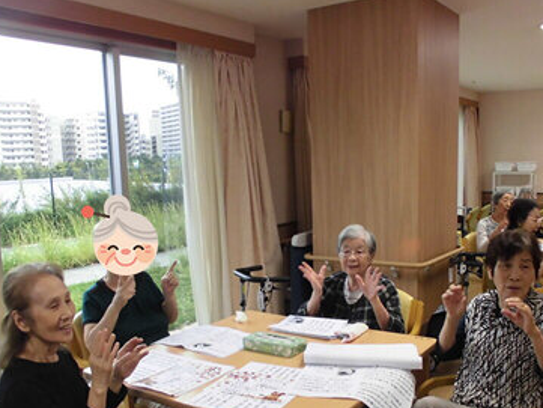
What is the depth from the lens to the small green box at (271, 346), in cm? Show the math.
Edge pixels: (243, 339), (305, 349)
True size parallel to the image plane ≈ 24.6 cm
Size in pixels = √((305 - 243)² + (349 - 339)²) = 63 px
Focal length ≈ 560 px
Distance = focal length · true size / size in pixels = 560 · 24.6 / 63 = 218.7 cm
